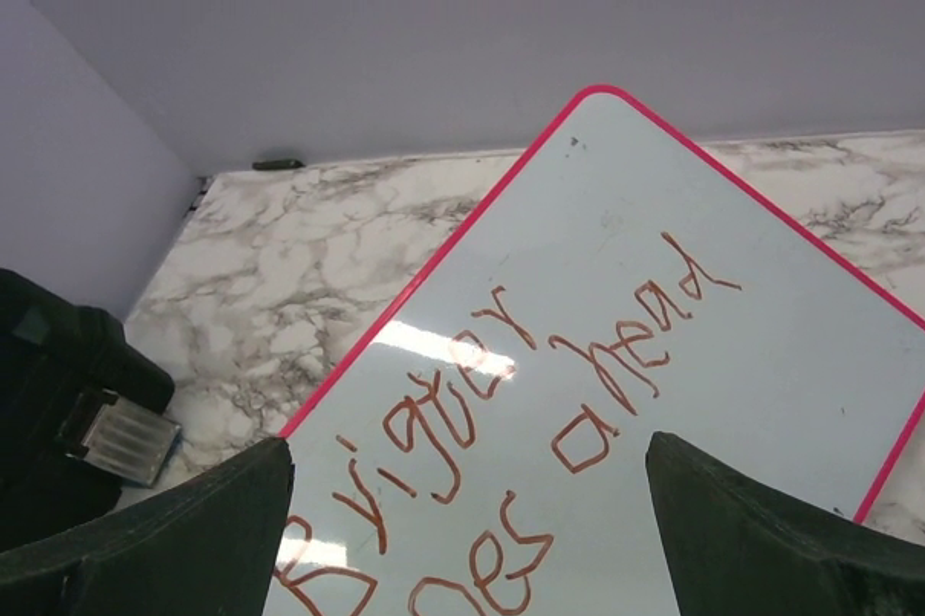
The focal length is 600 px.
Question: Determine how far the end effector tips are from the whiteboard @ (736, 414). Tell me briefly.
Answer: Right now, the whiteboard @ (736, 414) is 260 millimetres from the gripper tips.

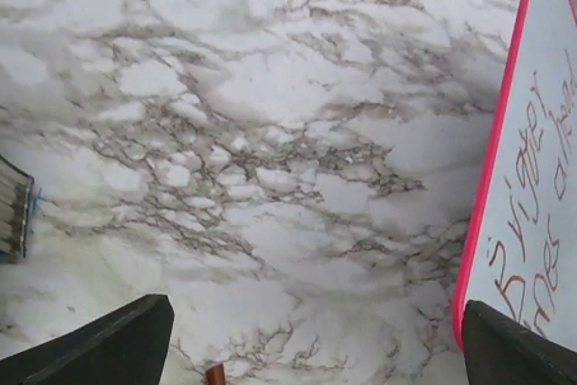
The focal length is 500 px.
Question: Determine how far the end effector tips are from the whiteboard @ (550, 182). Tell me briefly.
Answer: Right now, the whiteboard @ (550, 182) is 351 millimetres from the gripper tips.

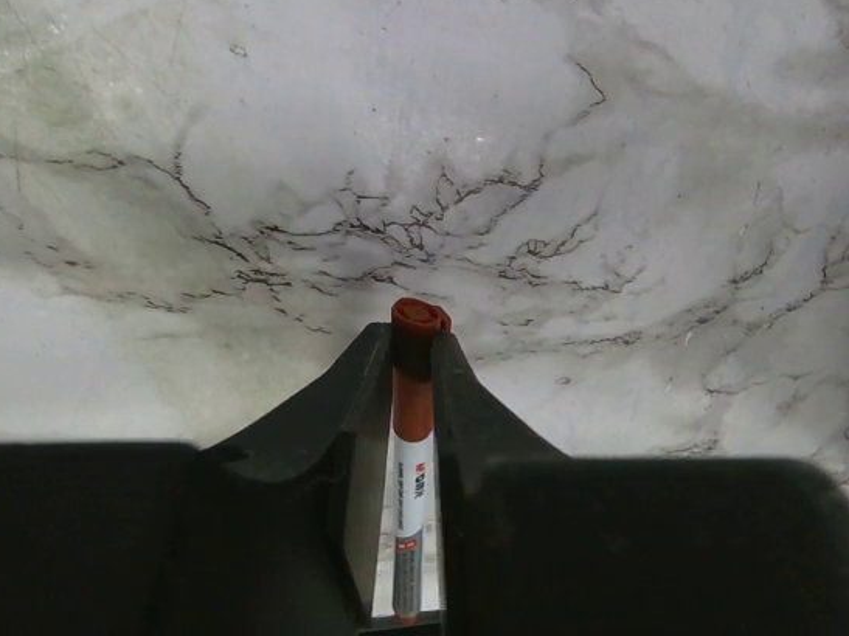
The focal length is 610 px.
Question: Determine how far the end effector tips are from the marker @ (410, 458). Tell me briefly.
Answer: Right now, the marker @ (410, 458) is 36 millimetres from the gripper tips.

